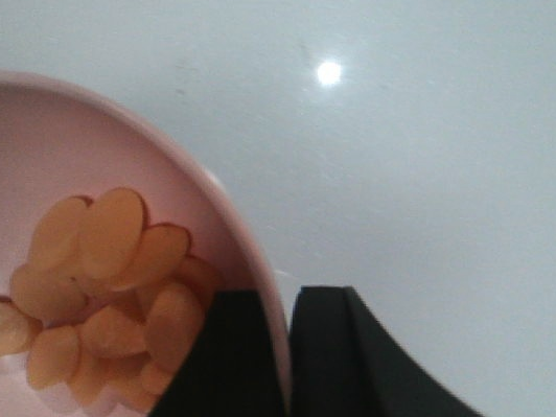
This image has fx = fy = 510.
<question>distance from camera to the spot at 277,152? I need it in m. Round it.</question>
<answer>0.28 m</answer>
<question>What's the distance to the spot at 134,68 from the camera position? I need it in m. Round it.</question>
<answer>0.31 m</answer>
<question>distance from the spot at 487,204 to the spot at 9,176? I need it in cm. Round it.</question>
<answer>21 cm</answer>
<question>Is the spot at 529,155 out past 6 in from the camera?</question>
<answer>Yep</answer>
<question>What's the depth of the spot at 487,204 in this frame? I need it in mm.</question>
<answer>258 mm</answer>
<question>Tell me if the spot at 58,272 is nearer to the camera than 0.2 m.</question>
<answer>Yep</answer>
